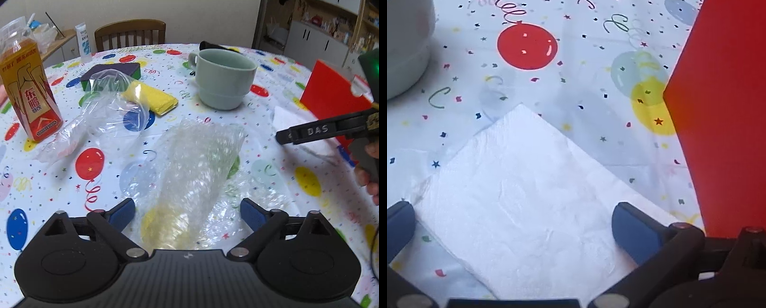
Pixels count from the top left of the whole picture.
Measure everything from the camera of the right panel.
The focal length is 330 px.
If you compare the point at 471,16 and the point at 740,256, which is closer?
the point at 740,256

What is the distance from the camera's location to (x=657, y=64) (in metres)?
0.233

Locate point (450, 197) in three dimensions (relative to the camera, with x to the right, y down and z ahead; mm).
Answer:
(-60, 22, 153)

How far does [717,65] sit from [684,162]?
6.1cm

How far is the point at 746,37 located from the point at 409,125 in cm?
17.9

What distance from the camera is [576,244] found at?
5.92 inches

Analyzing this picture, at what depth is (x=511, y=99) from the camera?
0.195 m

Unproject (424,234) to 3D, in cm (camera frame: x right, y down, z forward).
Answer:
(-6.9, 3.9, 14.1)

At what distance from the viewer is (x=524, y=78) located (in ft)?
0.675

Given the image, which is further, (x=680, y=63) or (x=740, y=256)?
(x=680, y=63)

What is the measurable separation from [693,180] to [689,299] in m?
0.132

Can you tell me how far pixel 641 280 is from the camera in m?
0.070

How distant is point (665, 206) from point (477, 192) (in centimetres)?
9.6

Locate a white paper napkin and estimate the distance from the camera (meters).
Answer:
[526, 205], 0.157 meters

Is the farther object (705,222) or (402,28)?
(705,222)

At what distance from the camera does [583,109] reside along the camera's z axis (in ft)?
0.654

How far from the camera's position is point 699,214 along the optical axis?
0.173 meters

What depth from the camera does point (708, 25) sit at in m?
0.154

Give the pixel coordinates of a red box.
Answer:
(764, 110)
